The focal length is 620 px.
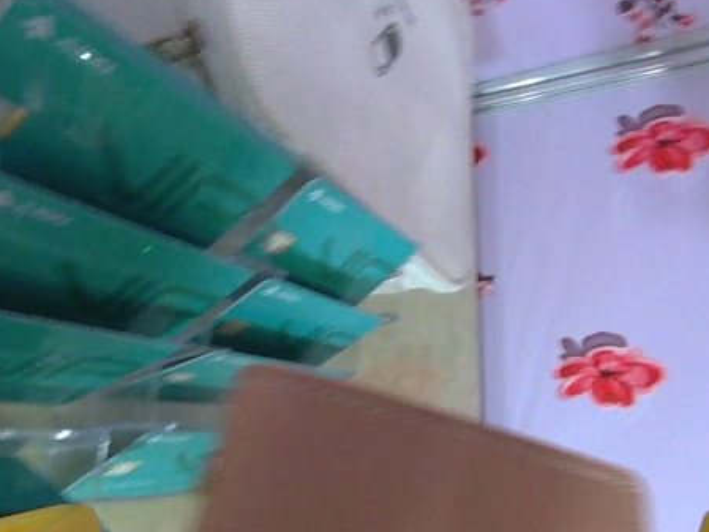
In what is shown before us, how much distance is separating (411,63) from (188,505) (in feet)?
0.840

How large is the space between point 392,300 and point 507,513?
41.5 centimetres

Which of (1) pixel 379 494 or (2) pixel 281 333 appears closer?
(1) pixel 379 494

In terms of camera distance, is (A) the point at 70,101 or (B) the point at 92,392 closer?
(A) the point at 70,101

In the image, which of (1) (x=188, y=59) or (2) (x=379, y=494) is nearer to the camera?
(2) (x=379, y=494)

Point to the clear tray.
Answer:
[29,409]

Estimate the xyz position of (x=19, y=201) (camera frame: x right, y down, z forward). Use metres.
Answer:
(-0.070, -0.013, 0.135)

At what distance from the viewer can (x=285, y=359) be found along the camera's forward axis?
0.263 m

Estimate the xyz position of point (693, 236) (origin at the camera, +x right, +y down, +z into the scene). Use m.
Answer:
(0.380, -0.034, 0.673)

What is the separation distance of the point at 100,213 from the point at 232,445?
0.079 meters

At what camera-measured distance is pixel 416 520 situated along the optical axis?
0.095 meters

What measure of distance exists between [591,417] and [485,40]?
1.473 ft

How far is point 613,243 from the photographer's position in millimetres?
714

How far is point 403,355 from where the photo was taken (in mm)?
521

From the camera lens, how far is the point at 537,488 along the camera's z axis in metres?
0.101

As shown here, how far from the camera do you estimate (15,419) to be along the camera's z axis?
0.218 metres

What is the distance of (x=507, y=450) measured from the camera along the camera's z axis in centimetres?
10.1

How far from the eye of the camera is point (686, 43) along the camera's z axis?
70.4 centimetres

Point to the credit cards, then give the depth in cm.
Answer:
(92,149), 14.8 cm
